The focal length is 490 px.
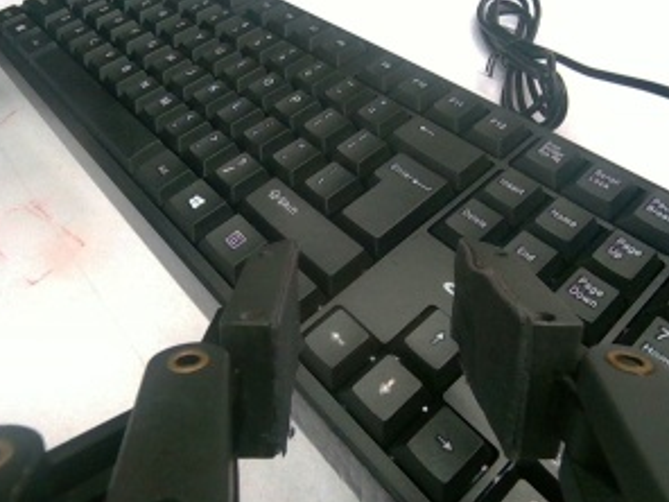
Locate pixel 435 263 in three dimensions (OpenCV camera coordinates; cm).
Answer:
(3.0, 0.4, 14.8)

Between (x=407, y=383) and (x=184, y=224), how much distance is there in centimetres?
9.1

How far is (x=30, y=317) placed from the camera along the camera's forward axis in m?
0.168

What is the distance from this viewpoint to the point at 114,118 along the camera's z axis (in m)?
0.206

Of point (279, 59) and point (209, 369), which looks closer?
point (209, 369)

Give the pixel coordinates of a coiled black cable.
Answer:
(525, 53)

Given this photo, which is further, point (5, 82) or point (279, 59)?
point (5, 82)

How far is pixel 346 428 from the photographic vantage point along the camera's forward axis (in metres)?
0.122

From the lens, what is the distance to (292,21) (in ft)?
0.774

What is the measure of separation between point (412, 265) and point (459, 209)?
25 millimetres

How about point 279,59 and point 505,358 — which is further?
point 279,59

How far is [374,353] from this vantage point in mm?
133

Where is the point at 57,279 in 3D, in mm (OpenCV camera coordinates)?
(-101, 10, 178)

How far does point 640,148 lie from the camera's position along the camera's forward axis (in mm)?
198

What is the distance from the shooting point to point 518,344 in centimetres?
7.2

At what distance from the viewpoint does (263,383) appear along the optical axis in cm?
7.3

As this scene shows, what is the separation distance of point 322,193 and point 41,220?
0.391 feet

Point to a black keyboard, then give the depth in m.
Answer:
[331,175], 0.169 m

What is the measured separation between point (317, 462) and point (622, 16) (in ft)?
0.890
